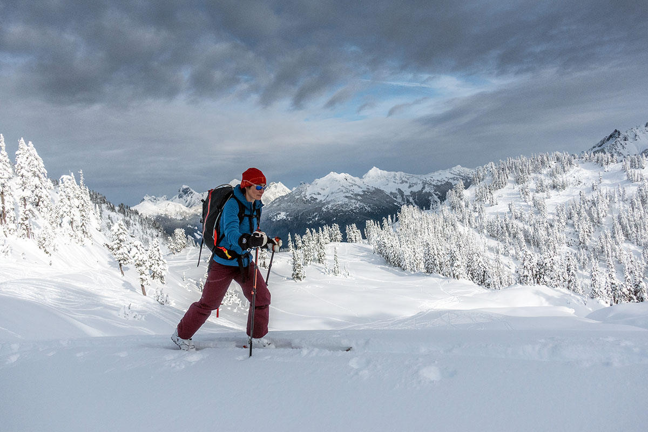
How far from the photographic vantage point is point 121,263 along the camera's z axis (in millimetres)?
45875

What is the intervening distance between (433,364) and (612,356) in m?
1.62

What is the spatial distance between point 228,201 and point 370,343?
2.90 meters

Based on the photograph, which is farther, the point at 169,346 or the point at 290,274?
the point at 290,274

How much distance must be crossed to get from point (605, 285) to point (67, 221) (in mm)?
107211

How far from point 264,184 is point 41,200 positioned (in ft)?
194

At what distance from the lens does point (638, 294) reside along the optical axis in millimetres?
63906

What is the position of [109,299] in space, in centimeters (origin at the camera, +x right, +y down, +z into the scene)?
(-1319, 513, 1934)

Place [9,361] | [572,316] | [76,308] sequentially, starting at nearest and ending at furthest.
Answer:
[9,361]
[572,316]
[76,308]

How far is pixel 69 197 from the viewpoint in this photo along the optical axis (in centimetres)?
5850

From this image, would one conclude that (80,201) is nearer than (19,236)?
No

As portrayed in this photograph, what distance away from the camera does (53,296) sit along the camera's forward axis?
1466cm

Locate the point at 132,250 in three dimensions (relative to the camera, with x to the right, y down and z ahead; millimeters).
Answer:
(-23502, 4276, 38656)

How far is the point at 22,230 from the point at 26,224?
106 centimetres

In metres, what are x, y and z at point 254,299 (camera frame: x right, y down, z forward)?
(-1.12, 1.34, 5.04)

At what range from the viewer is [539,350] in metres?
3.29

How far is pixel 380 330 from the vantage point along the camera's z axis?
222 inches

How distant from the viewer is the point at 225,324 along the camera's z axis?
84.5ft

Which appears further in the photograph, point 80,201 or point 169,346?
point 80,201

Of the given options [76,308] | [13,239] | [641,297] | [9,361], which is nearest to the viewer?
[9,361]

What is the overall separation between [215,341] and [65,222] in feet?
214

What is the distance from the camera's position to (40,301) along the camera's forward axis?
12.6m

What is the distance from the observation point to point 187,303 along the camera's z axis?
42062mm
